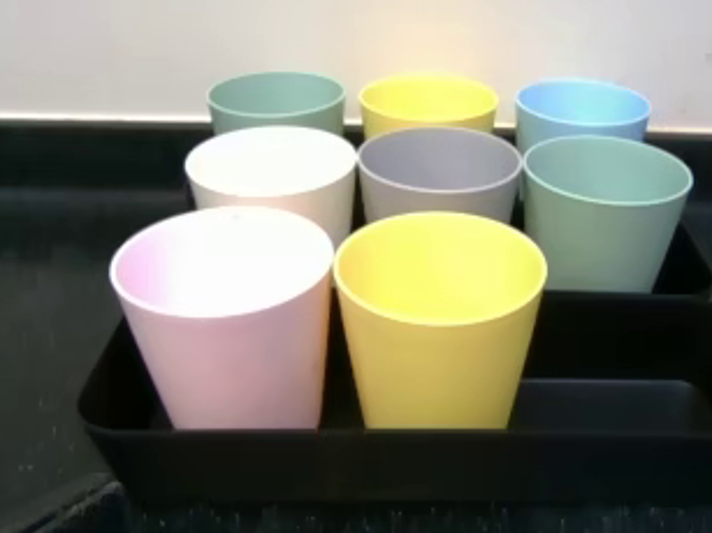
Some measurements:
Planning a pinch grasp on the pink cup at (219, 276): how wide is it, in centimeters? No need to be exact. Around 6 cm across.
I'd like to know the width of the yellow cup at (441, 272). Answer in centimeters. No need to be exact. I'd say 6 cm.
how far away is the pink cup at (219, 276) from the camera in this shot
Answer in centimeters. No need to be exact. It's about 29 cm away.
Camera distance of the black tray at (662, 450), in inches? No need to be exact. Depth: 10 in.
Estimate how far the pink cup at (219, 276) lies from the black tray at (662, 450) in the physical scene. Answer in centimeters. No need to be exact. About 18 cm, straight-line.
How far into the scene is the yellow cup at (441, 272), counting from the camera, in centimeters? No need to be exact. It's roughly 30 cm from the lens.
